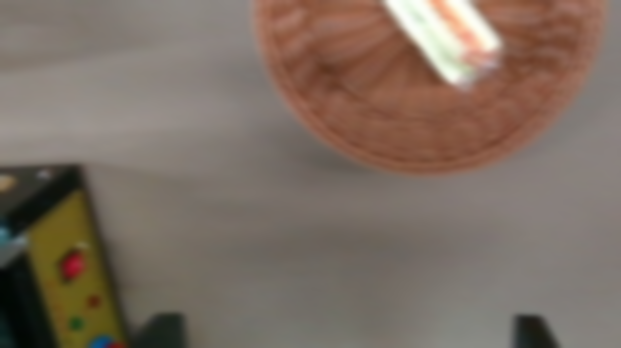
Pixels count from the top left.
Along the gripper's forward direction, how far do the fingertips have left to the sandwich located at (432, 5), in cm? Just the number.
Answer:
28.2
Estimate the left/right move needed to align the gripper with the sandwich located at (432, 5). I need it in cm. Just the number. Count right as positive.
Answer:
+4.2
